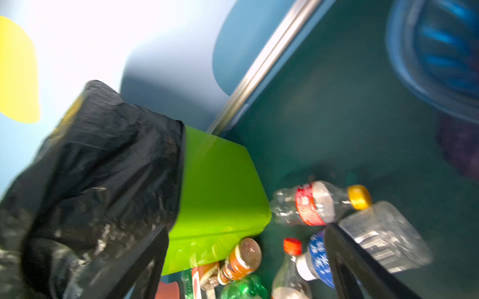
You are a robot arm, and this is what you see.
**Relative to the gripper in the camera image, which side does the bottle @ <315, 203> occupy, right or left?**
right

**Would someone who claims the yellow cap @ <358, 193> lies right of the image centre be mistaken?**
no

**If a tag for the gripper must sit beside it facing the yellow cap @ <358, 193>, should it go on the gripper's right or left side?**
right

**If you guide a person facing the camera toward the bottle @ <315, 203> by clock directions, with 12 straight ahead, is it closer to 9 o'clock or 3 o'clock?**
9 o'clock

